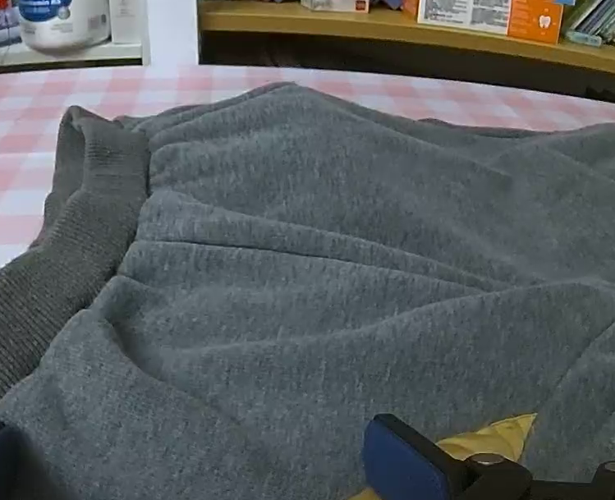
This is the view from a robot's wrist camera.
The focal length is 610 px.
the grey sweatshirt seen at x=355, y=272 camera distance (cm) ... 19.1
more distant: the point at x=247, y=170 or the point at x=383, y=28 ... point at x=383, y=28
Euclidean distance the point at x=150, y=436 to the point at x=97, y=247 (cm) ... 7.9
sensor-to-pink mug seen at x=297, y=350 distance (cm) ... not visible
